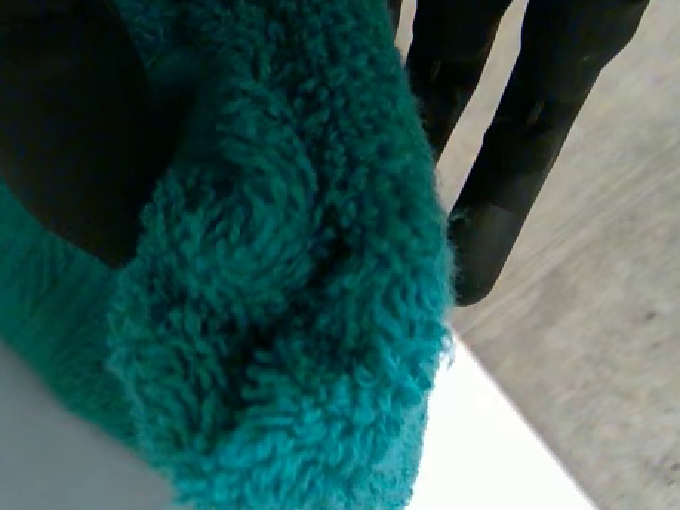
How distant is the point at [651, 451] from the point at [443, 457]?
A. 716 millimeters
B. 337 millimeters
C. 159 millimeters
B. 337 millimeters
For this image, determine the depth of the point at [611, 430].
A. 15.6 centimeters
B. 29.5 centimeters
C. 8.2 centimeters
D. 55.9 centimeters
D. 55.9 centimeters
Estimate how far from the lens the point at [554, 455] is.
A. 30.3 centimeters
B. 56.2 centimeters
B. 56.2 centimeters
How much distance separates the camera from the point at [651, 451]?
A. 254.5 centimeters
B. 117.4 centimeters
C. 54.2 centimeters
C. 54.2 centimeters
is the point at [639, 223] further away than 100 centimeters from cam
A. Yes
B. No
B. No
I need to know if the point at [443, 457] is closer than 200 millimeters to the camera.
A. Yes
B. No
B. No
